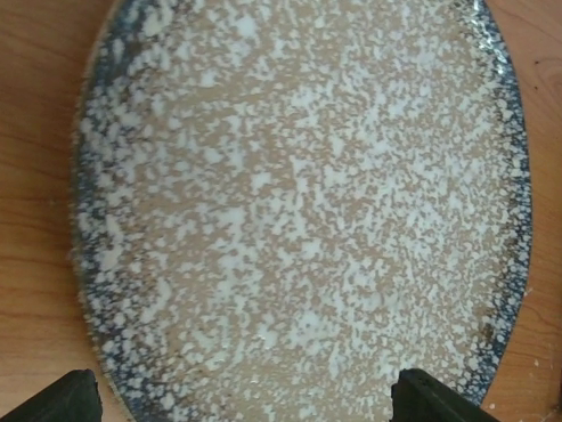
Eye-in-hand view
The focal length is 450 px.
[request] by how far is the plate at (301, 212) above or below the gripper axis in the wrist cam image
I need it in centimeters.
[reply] Up by 0.1 centimetres.
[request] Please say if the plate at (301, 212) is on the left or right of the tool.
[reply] Right.
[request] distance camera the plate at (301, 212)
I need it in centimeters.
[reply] 18.8 centimetres.
